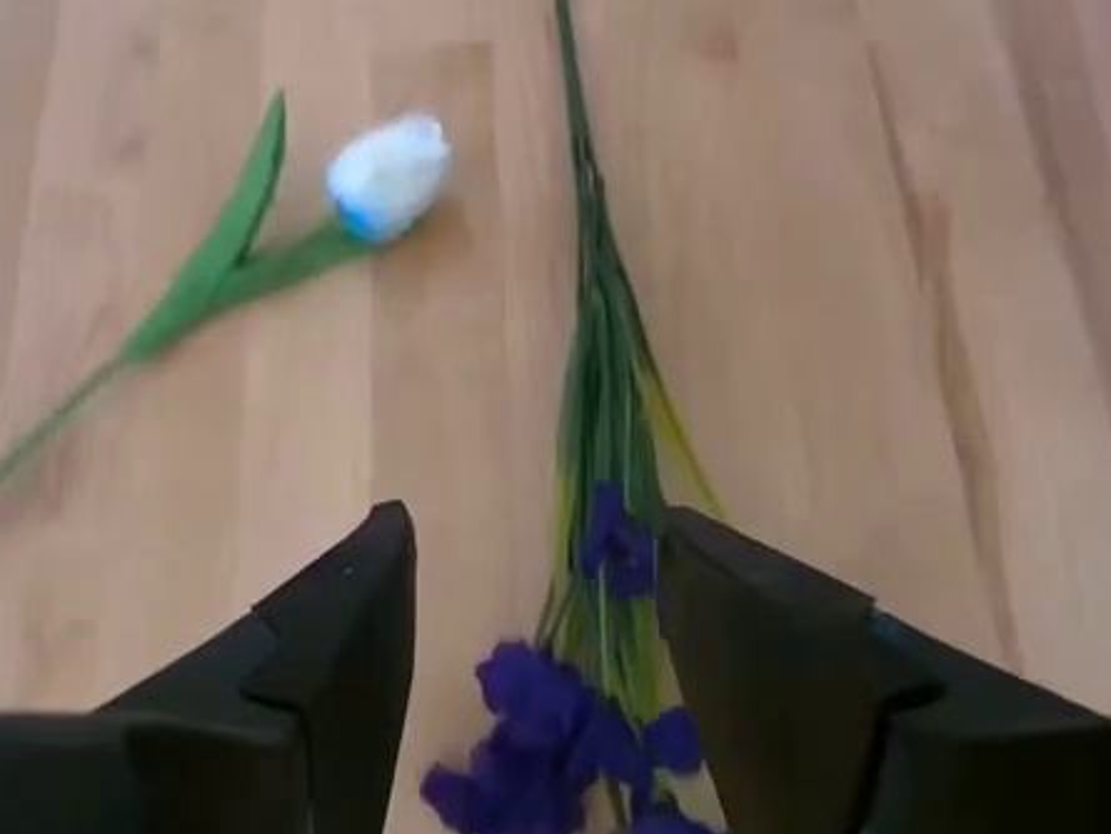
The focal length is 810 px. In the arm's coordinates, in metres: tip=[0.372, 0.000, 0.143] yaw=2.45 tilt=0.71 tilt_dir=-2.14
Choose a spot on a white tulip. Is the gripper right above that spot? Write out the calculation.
White tulip: pixel (390, 168)
Where the gripper would land: (550, 649)
Offset right in the picture ~ -0.047 m
Offset up in the picture ~ 0.153 m
Picture right, in the arm's axes = (cos(yaw), sin(yaw)) = (cos(2.45), sin(2.45)) = (-0.770, 0.638)
Picture up, in the arm's axes = (-sin(yaw), cos(yaw)) = (-0.638, -0.770)
Move = offset right * picture right + offset up * picture up = -0.047 * (-0.770, 0.638) + 0.153 * (-0.638, -0.770) = (-0.061, -0.148) m
Goal = tip + move = (0.372, 0.000) + (-0.061, -0.148) = (0.311, -0.148) m
Length of the move = sqrt((-0.061)**2 + (-0.148)**2) = 0.160 m
Lined up (within 0.02 m)? 0.160 >= 0.02, so no
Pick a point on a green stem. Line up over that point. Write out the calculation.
Green stem: pixel (46, 430)
Where the gripper would land: (550, 649)
Offset right in the picture ~ -0.179 m
Offset up in the picture ~ 0.079 m
Picture right, in the arm's axes = (cos(yaw), sin(yaw)) = (cos(2.45), sin(2.45)) = (-0.770, 0.638)
Picture up, in the arm's axes = (-sin(yaw), cos(yaw)) = (-0.638, -0.770)
Move = offset right * picture right + offset up * picture up = -0.179 * (-0.770, 0.638) + 0.079 * (-0.638, -0.770) = (0.087, -0.175) m
Goal = tip + move = (0.372, 0.000) + (0.087, -0.175) = (0.459, -0.175) m
Length of the move = sqrt(0.087**2 + (-0.175)**2) = 0.195 m
Already lined up (within 0.02 m)? 0.195 >= 0.02, so no
